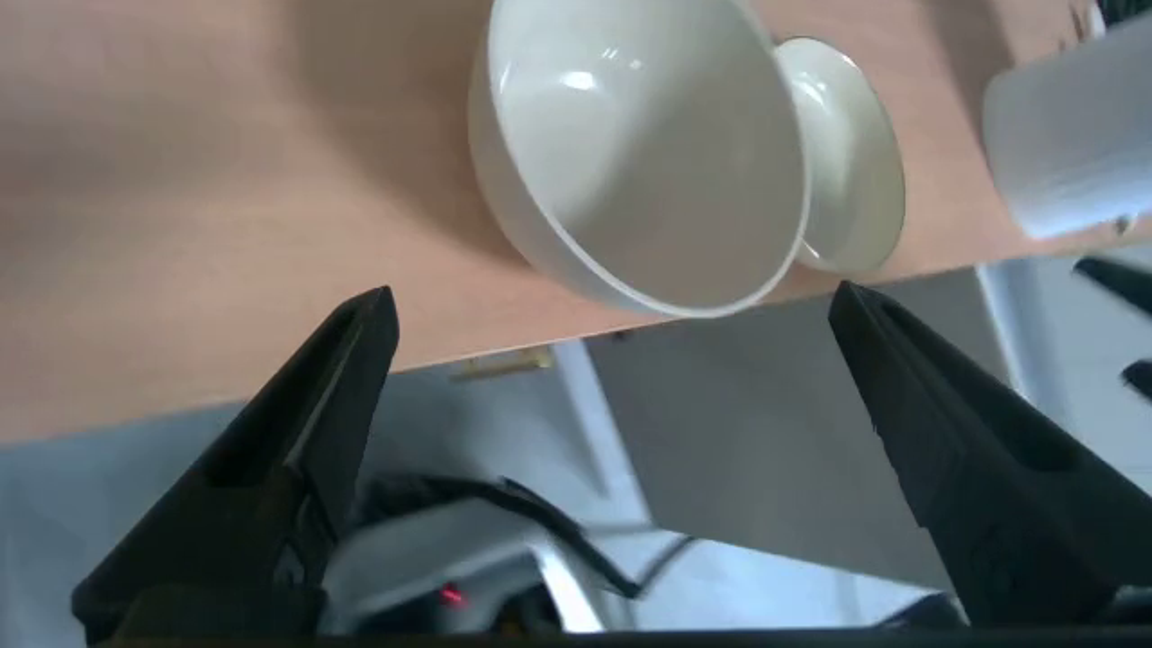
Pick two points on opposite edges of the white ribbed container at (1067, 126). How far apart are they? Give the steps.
True span ≈ 14.8 cm
Opposite edges: (1067, 51), (1067, 233)
Span in pixels = 233 - 51 = 182 px
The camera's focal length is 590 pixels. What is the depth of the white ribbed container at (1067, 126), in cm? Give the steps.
Depth = focal length × true span / span in pixels = 590 × 14.8 / 182 = 48.0 cm
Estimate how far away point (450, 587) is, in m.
0.783
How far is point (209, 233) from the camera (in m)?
0.173
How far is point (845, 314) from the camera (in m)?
0.123
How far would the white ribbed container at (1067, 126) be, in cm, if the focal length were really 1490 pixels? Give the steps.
Depth = focal length × true span / span in pixels = 1490 × 14.8 / 182 = 121.2 cm
